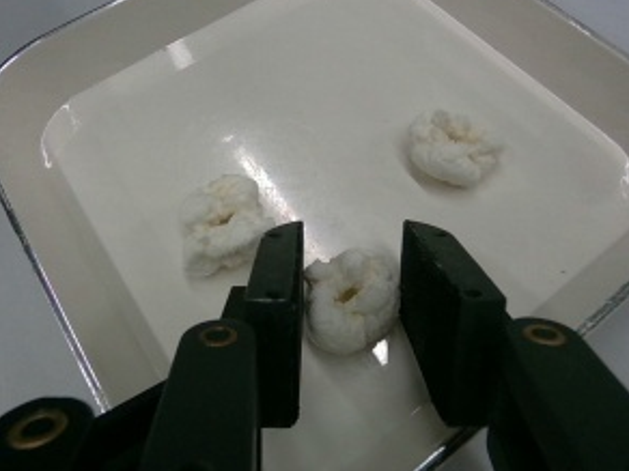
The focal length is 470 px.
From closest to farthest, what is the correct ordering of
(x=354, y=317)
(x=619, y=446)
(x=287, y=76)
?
(x=619, y=446) → (x=354, y=317) → (x=287, y=76)

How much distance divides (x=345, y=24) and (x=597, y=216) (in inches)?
3.82

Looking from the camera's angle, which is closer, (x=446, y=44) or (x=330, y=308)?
(x=330, y=308)

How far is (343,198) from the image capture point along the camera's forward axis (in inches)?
4.90

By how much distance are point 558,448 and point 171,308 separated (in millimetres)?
88

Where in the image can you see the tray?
(20, 239)

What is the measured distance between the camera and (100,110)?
14.3 cm

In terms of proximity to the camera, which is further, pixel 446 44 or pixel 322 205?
pixel 446 44

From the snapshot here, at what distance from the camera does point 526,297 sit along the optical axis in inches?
4.33

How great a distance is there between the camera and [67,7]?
0.169 metres

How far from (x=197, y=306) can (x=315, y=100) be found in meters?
0.070

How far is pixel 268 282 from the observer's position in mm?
75

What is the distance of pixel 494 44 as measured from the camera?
5.74 inches

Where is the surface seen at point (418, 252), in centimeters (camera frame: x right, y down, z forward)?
(1.9, 0.3, 8.6)

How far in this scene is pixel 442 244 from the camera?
0.275ft

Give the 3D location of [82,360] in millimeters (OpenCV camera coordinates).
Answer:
(-55, 30, 111)

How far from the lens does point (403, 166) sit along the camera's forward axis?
12.8 cm

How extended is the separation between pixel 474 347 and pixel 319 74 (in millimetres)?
103
